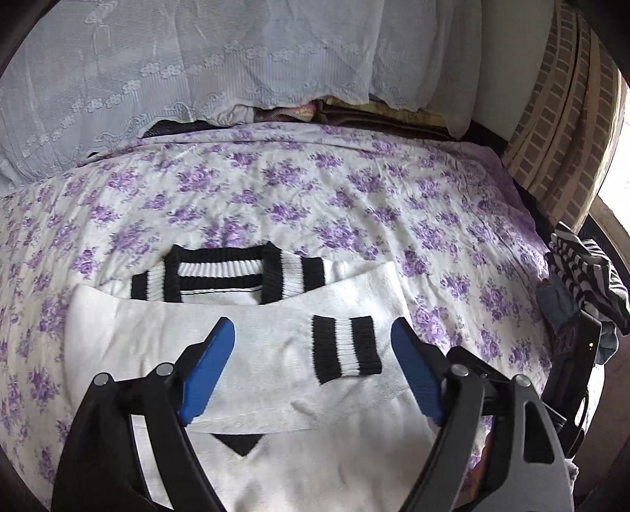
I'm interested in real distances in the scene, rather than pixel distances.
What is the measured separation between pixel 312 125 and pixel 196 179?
11.97 inches

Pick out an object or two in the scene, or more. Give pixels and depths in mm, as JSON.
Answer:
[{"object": "striped cuff", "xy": [347, 351], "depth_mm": 212}, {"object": "flowered bedspread", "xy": [276, 189], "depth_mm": 387}, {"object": "white sweater", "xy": [315, 465], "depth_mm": 140}]

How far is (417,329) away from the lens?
25.0 cm

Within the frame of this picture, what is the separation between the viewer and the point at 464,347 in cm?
23.4

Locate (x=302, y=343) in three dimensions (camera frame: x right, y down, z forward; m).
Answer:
(-0.009, 0.077, 0.211)

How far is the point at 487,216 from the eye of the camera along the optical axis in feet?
1.494

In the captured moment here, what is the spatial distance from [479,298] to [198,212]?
17.49 inches

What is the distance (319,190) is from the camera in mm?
407

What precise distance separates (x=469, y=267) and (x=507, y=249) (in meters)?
0.165

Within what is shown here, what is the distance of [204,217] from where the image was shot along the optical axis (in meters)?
0.333

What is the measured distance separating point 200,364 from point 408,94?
74.2 cm

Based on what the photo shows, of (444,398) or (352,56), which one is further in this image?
(352,56)

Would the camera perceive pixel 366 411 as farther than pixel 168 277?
No

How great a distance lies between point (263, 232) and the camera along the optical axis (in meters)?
0.323

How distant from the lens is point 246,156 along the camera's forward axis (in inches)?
16.64

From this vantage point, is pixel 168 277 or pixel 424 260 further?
pixel 424 260

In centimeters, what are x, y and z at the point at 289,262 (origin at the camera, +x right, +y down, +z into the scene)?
(-2.7, 0.4, 27.8)

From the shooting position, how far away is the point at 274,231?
328 millimetres
